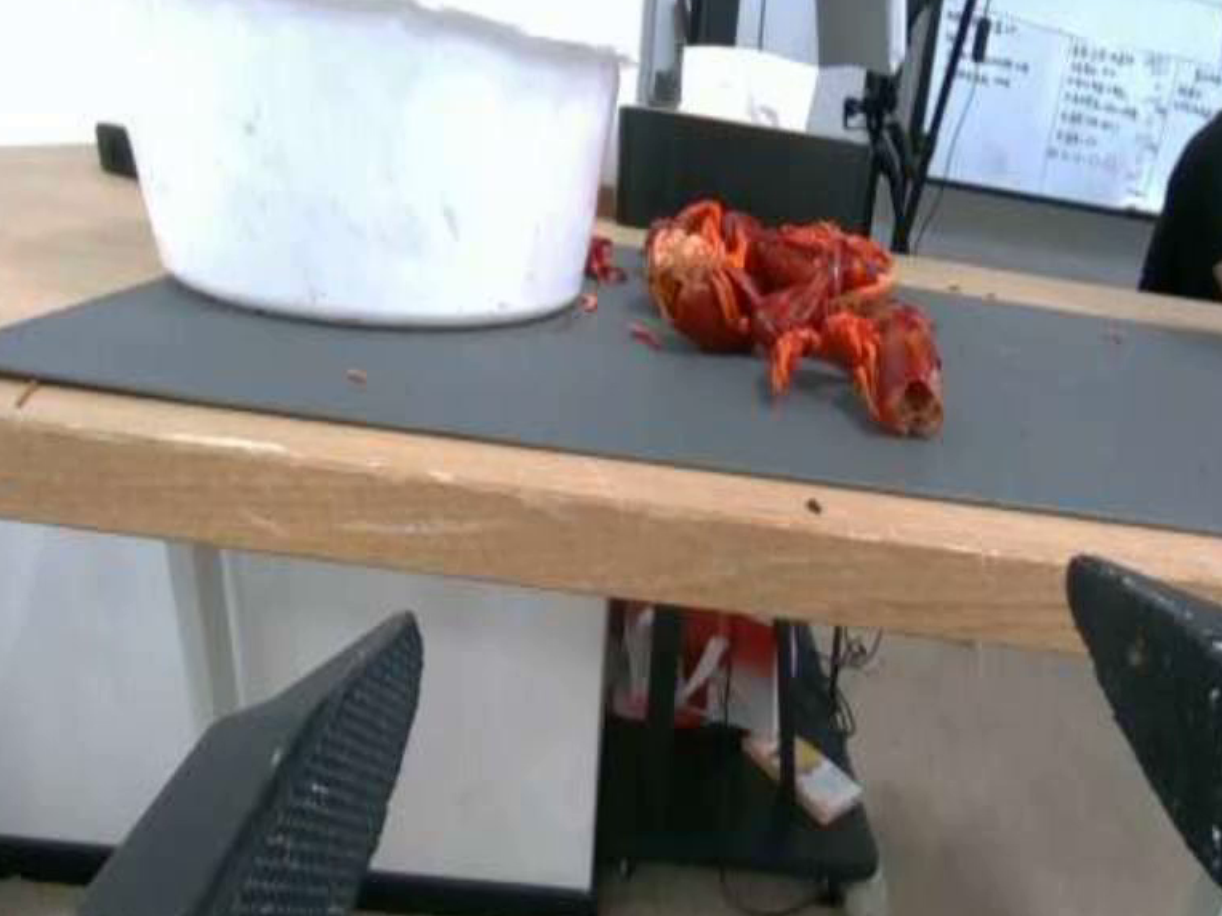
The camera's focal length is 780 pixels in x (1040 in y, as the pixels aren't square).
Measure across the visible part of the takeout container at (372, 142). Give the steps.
True span ≈ 18.4 cm
Edges: (133, 142), (606, 142)
Span in the image = 606 - 133 = 473 px
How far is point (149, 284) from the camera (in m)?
0.312
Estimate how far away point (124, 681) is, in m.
0.990
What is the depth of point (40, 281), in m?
0.307
